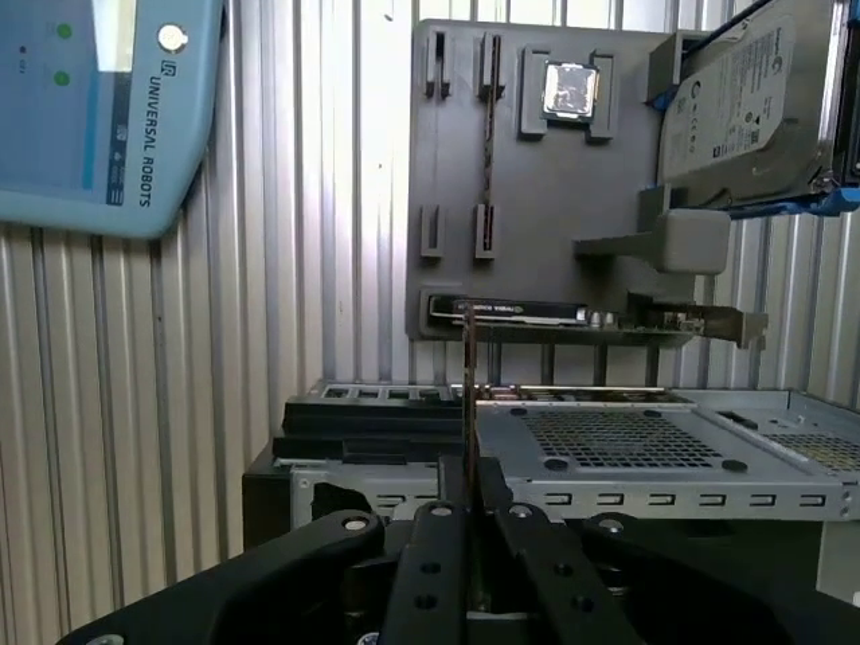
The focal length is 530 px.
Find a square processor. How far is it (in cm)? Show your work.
Pixel: (569, 81)
Edges: (566, 122), (573, 63)
Size in pixels = √((573 − 566)² + (122 − 63)²) = 59 px
Physical size ≈ 3.7 cm
Distance = focal length × physical size ÷ size in pixels = 530 × 3.7 ÷ 59 = 33.2 cm
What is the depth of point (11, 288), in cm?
36.7
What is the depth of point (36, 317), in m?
0.371
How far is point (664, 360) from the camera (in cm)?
39.3
